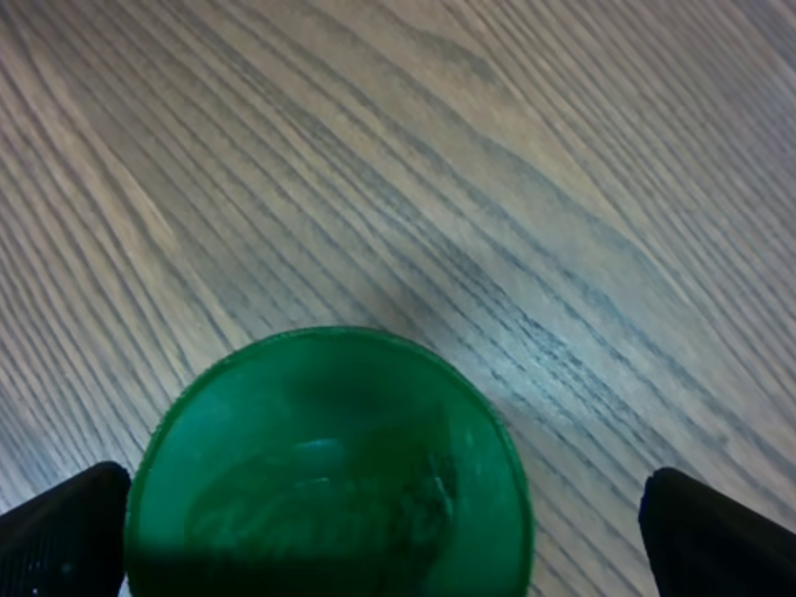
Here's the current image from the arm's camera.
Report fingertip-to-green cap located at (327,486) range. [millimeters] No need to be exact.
approximately 16 mm
